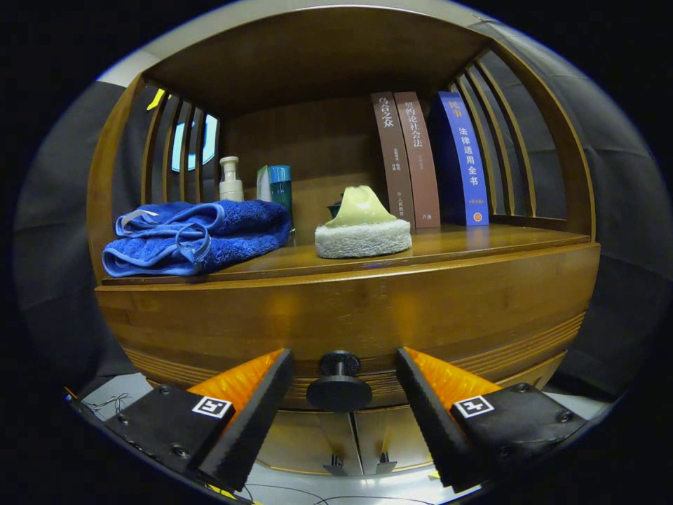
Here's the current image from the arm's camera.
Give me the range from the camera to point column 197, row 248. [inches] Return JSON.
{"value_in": 5.4}
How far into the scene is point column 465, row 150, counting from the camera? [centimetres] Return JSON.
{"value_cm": 27.1}
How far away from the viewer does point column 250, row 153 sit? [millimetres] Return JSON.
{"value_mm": 459}
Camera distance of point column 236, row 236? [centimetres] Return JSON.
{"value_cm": 19.0}
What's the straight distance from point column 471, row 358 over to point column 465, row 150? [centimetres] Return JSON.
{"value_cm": 31.4}
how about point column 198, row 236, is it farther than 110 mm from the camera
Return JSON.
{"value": true}
